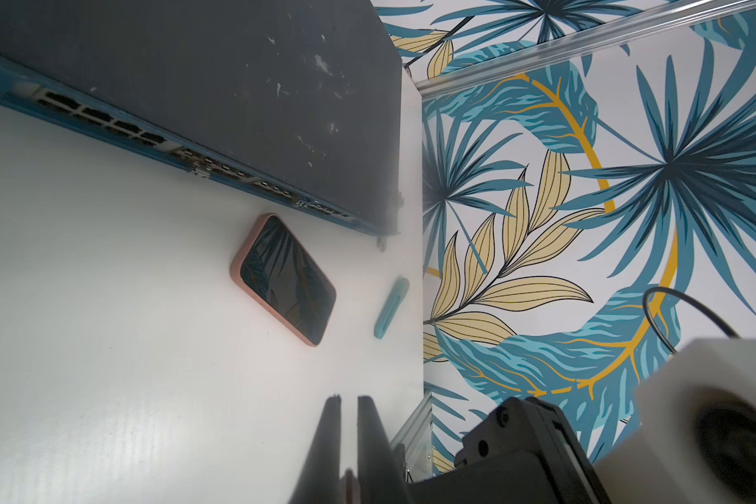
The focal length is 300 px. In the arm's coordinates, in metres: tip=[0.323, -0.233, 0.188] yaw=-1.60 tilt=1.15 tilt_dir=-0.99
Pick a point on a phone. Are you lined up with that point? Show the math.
Phone: at (284, 279)
Going straight down, the gripper lands at: (101, 343)
Gap right in the image ≈ 0.143 m
Gap up in the image ≈ 0.031 m
Image right, in the arm's axes = (cos(yaw), sin(yaw)) = (cos(-1.60), sin(-1.60)) = (-0.029, -1.000)
Image up, in the arm's axes = (-sin(yaw), cos(yaw)) = (1.000, -0.029)
Move = gap right × image right + gap up × image up = 0.143 × (-0.029, -1.000) + 0.031 × (1.000, -0.029) = (0.027, -0.144) m
Goal = tip + move = (0.323, -0.233) + (0.027, -0.144) = (0.350, -0.377) m
Distance to move = √(0.027² + (-0.144)²) = 0.147 m
Lined up (within 0.02 m)? 0.147 ≥ 0.02, so no
